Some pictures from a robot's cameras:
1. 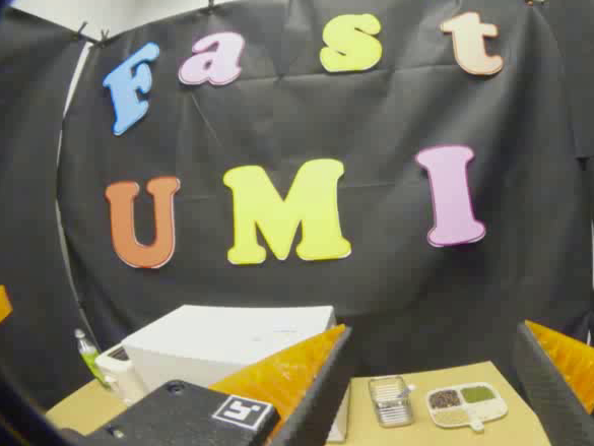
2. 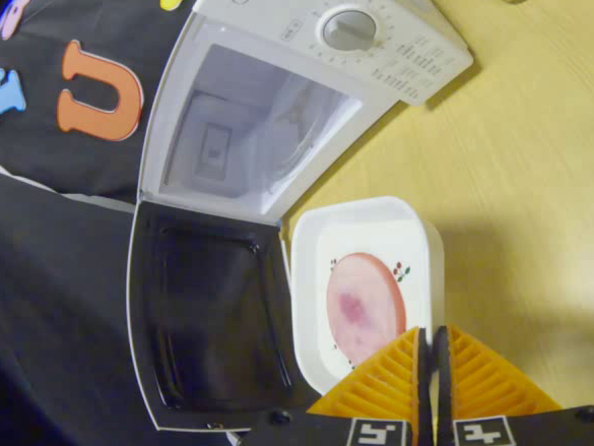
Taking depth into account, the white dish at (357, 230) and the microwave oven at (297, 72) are 17.8 cm apart.
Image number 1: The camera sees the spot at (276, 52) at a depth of 90.3 cm.
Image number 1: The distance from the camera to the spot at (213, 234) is 93.4 cm.
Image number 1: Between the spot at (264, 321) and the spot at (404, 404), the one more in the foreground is the spot at (404, 404).
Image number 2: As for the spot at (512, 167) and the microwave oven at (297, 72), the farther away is the microwave oven at (297, 72).
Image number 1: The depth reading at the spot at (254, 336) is 61.7 cm.
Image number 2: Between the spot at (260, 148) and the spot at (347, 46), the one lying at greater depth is the spot at (260, 148).
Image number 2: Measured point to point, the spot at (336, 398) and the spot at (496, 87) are 28.9 cm apart.
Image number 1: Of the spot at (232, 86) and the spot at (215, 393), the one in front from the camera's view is the spot at (215, 393).
